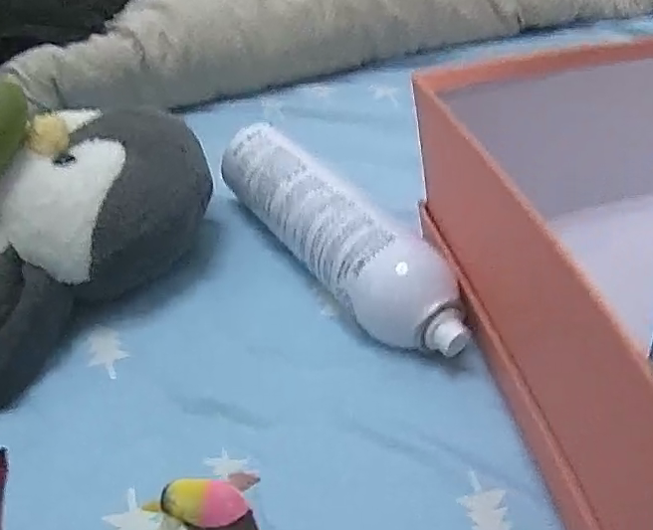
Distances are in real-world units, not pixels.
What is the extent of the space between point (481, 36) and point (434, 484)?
19.26 inches

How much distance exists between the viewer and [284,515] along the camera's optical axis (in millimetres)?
330

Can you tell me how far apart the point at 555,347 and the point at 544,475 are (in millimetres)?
72

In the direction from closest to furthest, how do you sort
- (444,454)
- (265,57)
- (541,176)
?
(444,454)
(541,176)
(265,57)

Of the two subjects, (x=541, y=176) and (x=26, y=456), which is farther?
(x=541, y=176)

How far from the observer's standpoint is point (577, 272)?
0.837ft

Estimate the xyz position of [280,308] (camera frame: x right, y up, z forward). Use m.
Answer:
(-0.028, -0.026, 0.448)

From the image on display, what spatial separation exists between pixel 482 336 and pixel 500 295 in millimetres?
41

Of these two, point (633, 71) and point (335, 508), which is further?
point (633, 71)

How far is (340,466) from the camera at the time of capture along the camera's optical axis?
0.350 meters

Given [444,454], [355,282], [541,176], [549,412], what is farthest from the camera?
[541,176]

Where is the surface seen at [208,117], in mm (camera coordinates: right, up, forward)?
(-103, 134, 653)

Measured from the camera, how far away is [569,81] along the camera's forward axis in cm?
42.9

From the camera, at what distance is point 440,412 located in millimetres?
370

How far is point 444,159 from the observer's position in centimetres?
39.9

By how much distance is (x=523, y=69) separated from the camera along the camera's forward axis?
16.53 inches

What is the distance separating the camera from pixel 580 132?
0.448 m

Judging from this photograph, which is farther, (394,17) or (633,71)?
(394,17)

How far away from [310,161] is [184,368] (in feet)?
0.516

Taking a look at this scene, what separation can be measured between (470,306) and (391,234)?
5.8cm

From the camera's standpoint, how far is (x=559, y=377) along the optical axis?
29.3 cm

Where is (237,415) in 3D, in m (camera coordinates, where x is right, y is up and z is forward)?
(-0.047, -0.080, 0.386)

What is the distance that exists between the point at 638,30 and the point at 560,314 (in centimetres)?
55.7
